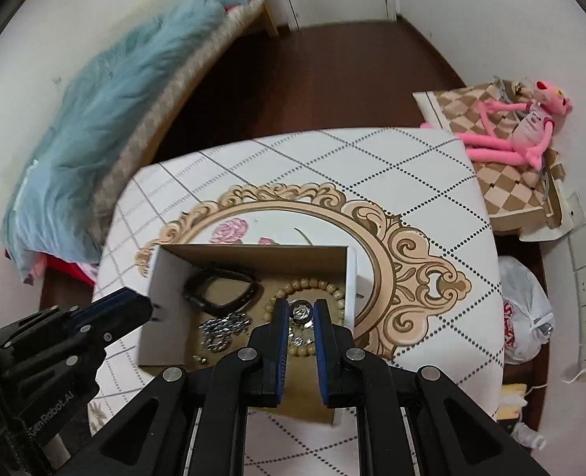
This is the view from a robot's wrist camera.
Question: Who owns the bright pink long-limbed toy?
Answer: Can't tell from the photo.

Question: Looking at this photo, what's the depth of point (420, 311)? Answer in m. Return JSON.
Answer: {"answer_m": 0.192}

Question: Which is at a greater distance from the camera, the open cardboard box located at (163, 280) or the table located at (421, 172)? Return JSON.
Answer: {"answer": "table"}

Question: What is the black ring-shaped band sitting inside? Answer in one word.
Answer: Box

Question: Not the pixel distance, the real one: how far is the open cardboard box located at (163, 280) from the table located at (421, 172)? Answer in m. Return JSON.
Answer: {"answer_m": 0.298}

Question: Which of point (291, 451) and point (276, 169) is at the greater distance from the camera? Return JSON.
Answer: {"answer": "point (276, 169)"}

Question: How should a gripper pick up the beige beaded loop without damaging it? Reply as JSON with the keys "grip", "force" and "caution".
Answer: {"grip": "pinch one side of the loop between the fingertips", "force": "gentle", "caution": "lift slowly so the beads don't snag or the string snap"}

